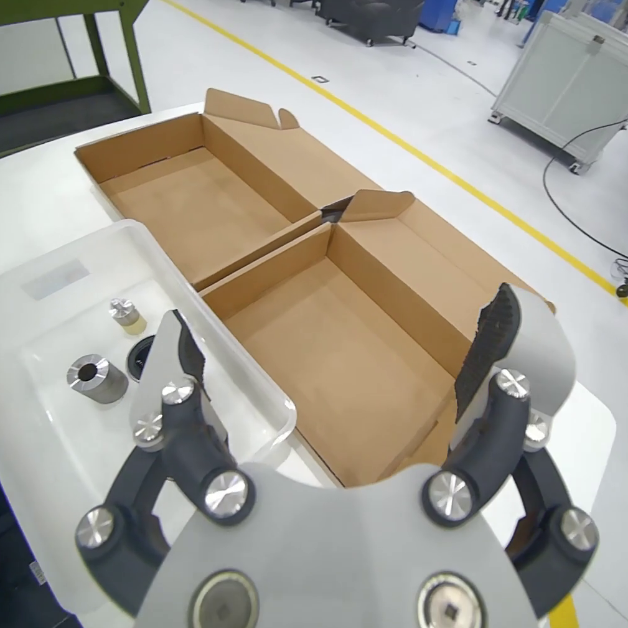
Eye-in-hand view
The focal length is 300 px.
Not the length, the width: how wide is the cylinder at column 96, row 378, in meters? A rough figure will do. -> ~0.06 m
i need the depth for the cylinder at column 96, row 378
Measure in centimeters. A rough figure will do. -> ~28 cm
